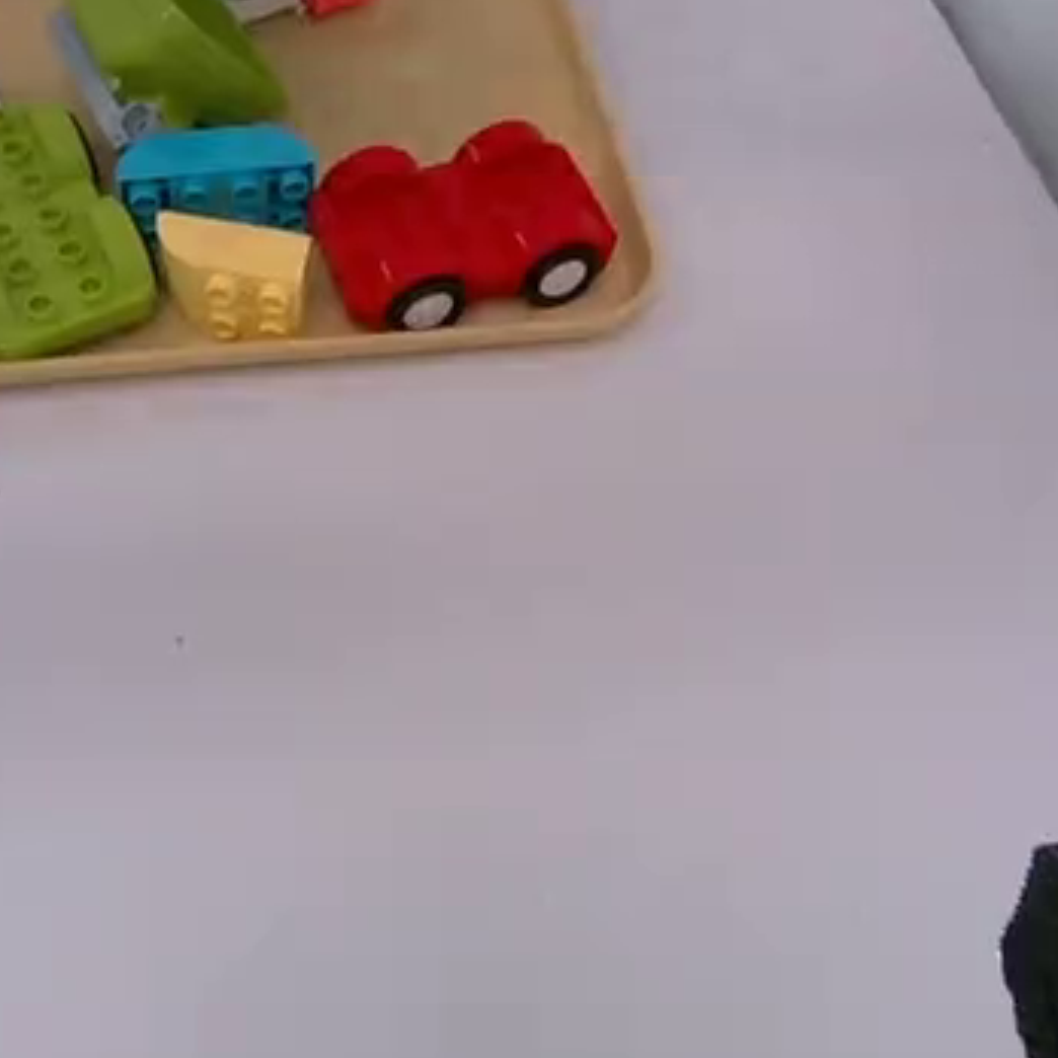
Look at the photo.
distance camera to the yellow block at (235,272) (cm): 35.8
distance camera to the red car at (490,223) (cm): 38.6
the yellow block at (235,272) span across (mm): 43
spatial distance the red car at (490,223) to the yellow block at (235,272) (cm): 8.5
